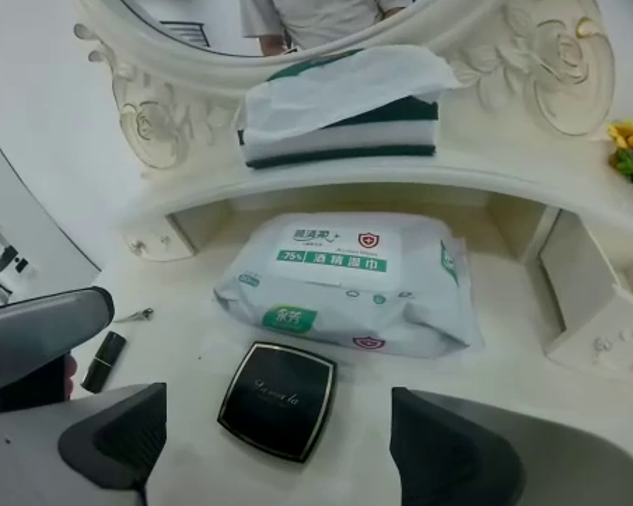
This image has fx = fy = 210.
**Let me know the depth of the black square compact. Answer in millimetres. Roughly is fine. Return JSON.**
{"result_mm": 104}

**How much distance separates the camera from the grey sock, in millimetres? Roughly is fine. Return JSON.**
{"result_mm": null}

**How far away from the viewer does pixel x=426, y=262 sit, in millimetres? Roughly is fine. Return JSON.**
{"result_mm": 139}

